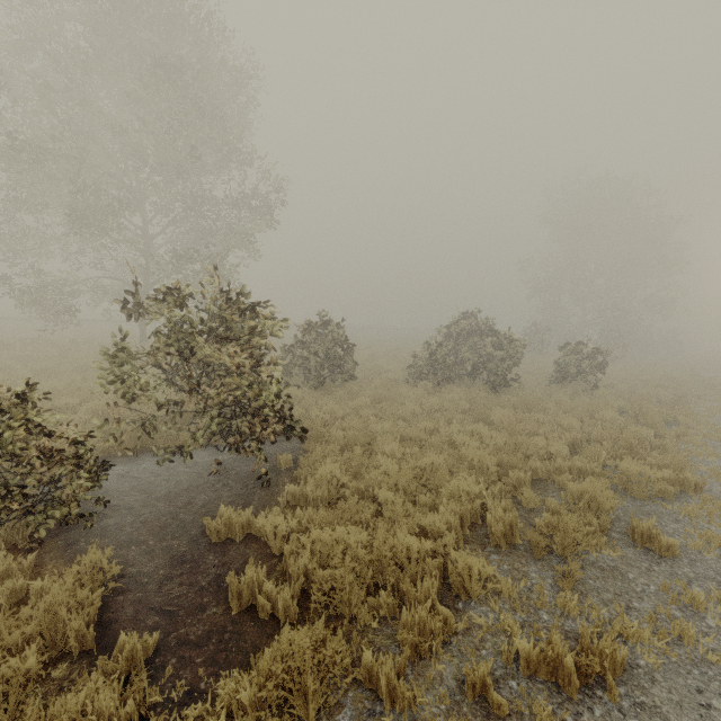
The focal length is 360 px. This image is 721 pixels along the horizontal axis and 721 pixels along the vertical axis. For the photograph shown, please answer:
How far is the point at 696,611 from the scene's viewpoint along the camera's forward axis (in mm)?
4074

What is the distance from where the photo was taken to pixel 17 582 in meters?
3.92

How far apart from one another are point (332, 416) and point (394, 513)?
5.12 m

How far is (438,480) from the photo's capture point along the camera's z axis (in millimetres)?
6207

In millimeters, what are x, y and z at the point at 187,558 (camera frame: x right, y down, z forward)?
(-2239, 2560, 4668)

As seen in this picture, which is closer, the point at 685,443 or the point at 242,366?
the point at 242,366

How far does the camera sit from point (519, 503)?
21.1 feet

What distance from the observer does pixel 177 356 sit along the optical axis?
5480mm

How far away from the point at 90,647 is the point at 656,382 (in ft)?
74.4

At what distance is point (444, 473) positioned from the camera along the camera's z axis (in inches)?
256

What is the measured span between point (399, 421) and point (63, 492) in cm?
722

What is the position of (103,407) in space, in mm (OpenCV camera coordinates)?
(-6337, 1151, 8875)

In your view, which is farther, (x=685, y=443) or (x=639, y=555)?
(x=685, y=443)

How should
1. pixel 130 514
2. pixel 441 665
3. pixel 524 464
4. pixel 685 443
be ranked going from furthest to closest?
1. pixel 685 443
2. pixel 524 464
3. pixel 130 514
4. pixel 441 665

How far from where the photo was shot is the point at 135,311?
21.4 ft

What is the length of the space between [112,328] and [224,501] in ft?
101

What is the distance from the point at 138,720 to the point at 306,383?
11.4 meters

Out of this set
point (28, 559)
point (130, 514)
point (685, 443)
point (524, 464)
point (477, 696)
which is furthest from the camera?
point (685, 443)

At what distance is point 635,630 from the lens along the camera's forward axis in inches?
143

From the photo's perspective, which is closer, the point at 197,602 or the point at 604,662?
the point at 604,662

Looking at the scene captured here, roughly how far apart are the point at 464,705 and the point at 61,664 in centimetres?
354

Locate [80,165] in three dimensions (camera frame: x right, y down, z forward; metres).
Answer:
(-11.81, -8.24, 15.20)

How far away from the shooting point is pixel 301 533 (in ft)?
15.8
